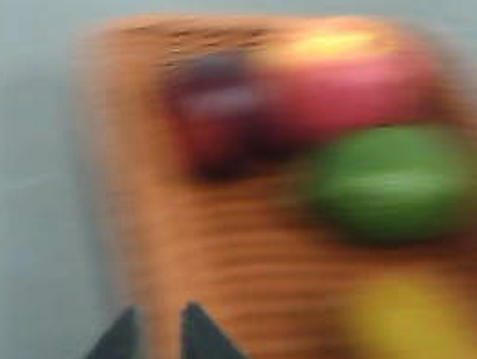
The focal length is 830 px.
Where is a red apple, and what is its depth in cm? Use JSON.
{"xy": [346, 74], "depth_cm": 40.0}
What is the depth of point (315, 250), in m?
0.388
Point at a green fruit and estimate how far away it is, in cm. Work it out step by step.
Position in the image: (408, 184)
Opposite edges: (389, 126), (403, 241)
Size in the image = sqrt((403 - 389)^2 + (241 - 126)^2) = 116 px
Physical size ≈ 5.3 cm
Depth = focal length * physical size / size in the image = 830 * 5.3 / 116 = 37.9 cm
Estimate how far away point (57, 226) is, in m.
0.395
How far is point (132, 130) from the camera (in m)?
0.368
